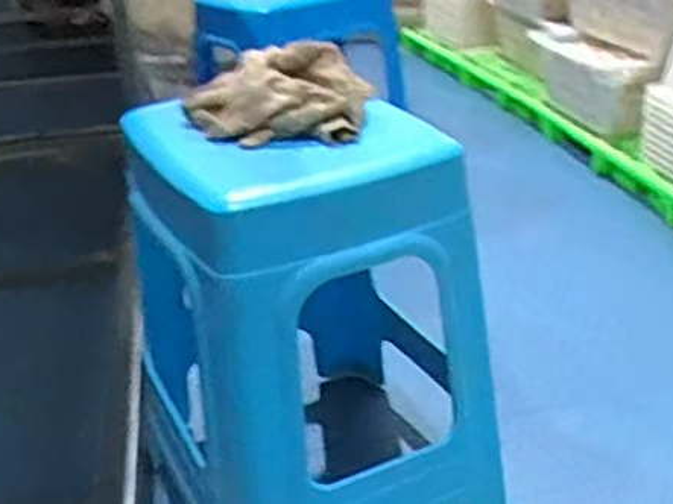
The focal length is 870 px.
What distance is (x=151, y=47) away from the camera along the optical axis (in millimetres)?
2035

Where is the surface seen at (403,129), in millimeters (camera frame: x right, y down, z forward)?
(67, -122, 864)

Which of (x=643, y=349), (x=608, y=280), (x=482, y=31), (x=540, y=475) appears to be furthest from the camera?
(x=482, y=31)

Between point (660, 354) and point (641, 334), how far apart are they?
0.05 m

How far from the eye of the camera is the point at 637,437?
3.864ft

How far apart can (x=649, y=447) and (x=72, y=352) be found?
34.42 inches

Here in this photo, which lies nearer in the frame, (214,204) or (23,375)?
(214,204)

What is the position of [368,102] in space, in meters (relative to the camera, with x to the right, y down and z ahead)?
(0.033, -0.156, 0.899)

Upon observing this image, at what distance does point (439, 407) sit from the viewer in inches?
45.01

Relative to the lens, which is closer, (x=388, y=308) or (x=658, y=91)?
(x=388, y=308)

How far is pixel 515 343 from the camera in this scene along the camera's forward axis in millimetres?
1316

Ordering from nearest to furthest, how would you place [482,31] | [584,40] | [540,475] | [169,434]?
1. [169,434]
2. [540,475]
3. [584,40]
4. [482,31]

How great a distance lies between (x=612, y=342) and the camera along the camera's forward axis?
136.2 centimetres

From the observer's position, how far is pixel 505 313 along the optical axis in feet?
4.46

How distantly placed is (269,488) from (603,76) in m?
1.36

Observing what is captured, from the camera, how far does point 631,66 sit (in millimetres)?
1788

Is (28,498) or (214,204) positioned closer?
(214,204)

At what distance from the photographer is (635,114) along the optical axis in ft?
6.17

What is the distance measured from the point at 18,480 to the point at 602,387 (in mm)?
985

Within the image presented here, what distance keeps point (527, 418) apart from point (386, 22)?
96.8cm

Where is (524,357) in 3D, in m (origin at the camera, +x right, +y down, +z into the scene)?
(0.282, 0.158, 1.289)

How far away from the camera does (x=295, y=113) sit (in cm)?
84.2

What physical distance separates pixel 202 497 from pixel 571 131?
148.5 cm
